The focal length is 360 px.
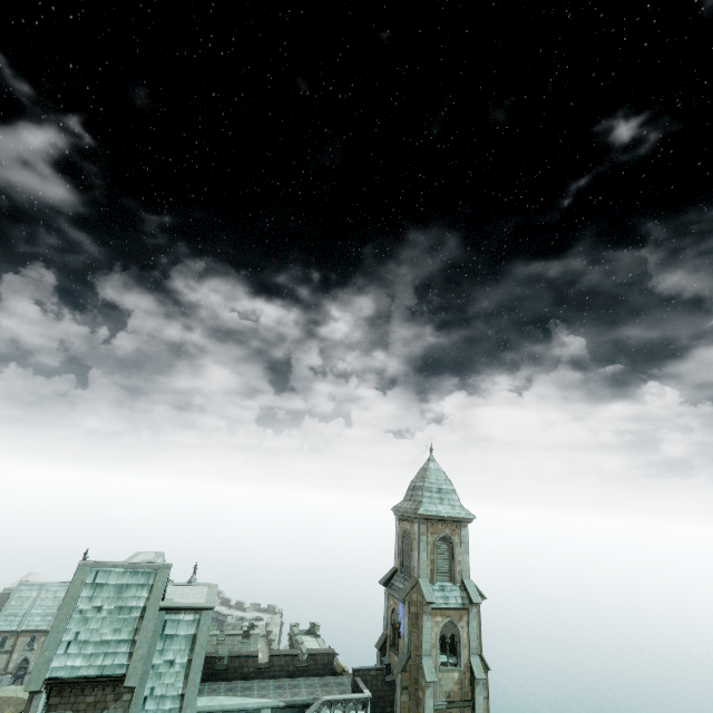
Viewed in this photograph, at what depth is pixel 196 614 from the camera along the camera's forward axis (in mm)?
24719

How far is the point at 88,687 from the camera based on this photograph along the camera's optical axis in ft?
67.0

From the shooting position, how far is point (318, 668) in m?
29.7

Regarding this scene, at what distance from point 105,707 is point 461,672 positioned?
2366 cm

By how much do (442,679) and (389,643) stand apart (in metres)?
5.07

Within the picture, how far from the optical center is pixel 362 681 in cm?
2742

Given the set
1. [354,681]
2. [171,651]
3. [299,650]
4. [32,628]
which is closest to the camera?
[171,651]

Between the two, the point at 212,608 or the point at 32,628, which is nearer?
the point at 212,608

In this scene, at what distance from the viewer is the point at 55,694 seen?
19.9 metres

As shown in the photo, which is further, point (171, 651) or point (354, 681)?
point (354, 681)

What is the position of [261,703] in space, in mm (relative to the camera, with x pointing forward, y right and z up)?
(24953, -6667, -24290)

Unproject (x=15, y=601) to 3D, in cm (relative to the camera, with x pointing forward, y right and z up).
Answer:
(6259, -5995, -4294)

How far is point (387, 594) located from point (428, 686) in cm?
722

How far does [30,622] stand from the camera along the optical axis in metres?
61.0

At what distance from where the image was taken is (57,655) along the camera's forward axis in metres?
20.4

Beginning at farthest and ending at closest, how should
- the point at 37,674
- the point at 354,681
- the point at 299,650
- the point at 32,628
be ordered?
the point at 32,628 > the point at 299,650 > the point at 354,681 > the point at 37,674

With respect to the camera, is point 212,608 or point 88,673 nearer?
point 88,673

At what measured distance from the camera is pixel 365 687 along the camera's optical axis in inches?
1020

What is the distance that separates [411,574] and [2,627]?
246 feet

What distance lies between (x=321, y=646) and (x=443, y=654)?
21851 millimetres

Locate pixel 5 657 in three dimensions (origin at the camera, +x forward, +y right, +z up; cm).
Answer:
(5841, -5758, -4937)

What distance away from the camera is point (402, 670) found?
26688 millimetres

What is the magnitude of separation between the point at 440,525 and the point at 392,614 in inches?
339
